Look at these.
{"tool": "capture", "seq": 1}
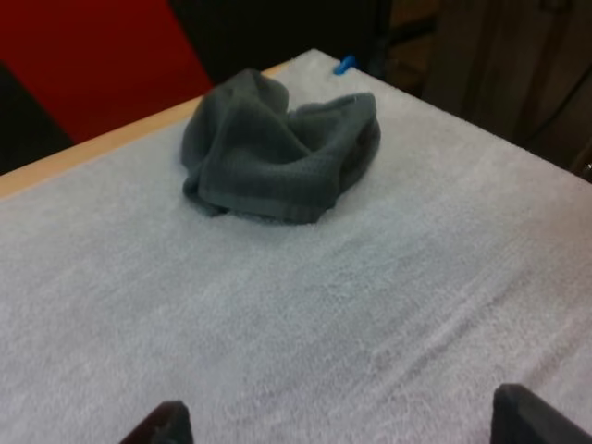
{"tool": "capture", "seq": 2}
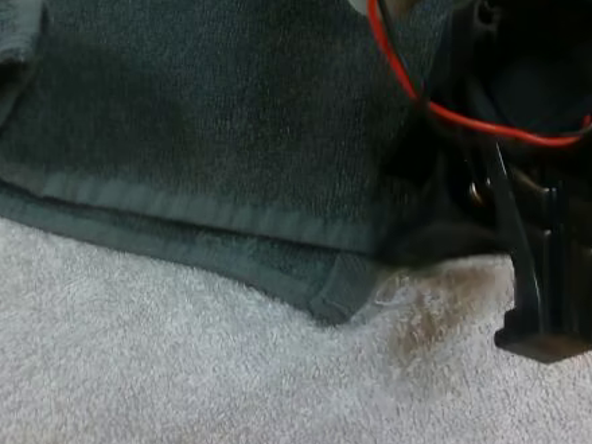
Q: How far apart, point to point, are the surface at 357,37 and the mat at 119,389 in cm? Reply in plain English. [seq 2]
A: The distance from the surface at 357,37 to the mat at 119,389 is 17.0 centimeters.
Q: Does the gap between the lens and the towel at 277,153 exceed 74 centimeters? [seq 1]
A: No
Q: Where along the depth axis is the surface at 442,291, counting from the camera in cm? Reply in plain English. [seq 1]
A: The depth at the surface at 442,291 is 51.9 centimeters.
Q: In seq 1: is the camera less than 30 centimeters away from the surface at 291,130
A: No
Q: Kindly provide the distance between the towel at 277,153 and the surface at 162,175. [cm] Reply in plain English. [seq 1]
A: The straight-line distance between the towel at 277,153 and the surface at 162,175 is 12.8 centimeters.
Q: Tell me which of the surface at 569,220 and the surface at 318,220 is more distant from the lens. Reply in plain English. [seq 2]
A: Seen from the camera, of the surface at 569,220 and the surface at 318,220 the further one is the surface at 318,220.
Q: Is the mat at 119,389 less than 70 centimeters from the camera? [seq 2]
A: Yes
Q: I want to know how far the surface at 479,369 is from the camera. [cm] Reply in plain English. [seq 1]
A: The range from the camera to the surface at 479,369 is 46.4 centimeters.
